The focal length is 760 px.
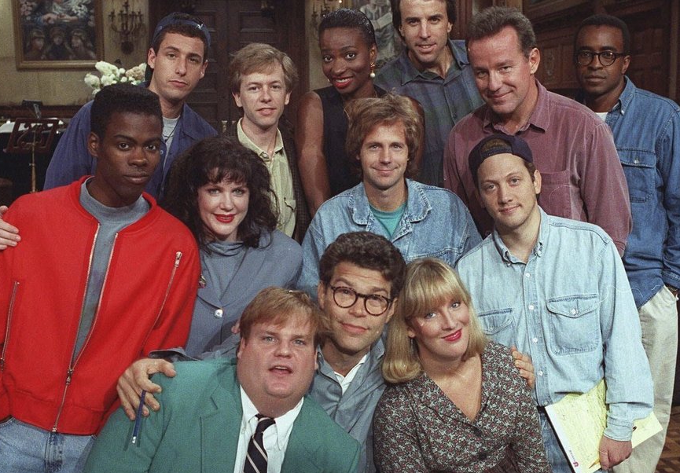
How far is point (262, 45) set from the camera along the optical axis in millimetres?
2744

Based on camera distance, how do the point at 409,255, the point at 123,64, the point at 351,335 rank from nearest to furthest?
the point at 351,335, the point at 409,255, the point at 123,64

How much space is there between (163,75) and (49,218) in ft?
3.10

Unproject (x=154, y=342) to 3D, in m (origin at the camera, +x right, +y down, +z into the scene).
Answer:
(-0.50, 0.29, 2.04)

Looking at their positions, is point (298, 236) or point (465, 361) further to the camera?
point (298, 236)

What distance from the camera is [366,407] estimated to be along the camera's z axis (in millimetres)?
2170

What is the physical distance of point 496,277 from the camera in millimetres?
2295

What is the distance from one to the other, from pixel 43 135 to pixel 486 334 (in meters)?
6.60

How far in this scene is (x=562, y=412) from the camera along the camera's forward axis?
2224 mm

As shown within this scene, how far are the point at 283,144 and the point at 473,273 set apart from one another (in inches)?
35.1

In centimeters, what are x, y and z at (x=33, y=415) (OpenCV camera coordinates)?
(-79, 46, 194)

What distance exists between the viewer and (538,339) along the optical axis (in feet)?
7.38

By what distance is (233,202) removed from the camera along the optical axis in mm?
2286

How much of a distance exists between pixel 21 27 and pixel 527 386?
371 inches

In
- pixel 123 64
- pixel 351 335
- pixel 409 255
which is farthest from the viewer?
pixel 123 64

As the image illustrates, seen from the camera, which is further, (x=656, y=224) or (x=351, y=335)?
(x=656, y=224)

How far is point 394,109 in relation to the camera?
2.44 metres

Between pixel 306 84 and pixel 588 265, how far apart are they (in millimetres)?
8394

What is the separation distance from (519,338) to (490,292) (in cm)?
16

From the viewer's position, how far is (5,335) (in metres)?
1.94

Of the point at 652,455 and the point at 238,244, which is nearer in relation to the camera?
the point at 238,244

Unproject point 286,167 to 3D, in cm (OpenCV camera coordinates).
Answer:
(-20, -25, 279)

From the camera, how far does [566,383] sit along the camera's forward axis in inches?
87.4
